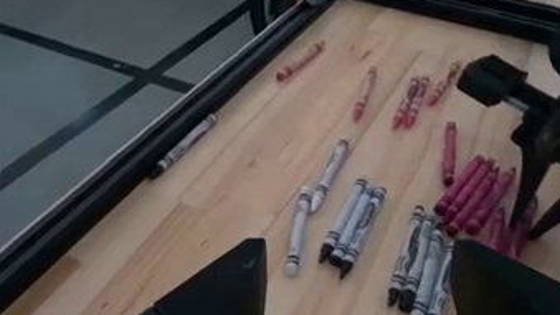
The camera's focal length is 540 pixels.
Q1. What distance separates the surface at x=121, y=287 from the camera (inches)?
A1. 13.5in.

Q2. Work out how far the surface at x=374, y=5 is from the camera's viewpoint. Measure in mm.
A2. 682mm.

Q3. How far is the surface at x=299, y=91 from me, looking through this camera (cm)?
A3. 52.3cm.

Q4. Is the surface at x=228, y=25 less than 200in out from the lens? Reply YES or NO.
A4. YES.

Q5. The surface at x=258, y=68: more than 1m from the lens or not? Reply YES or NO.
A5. NO.

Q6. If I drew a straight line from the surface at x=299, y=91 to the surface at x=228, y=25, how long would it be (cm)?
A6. 207.5cm.

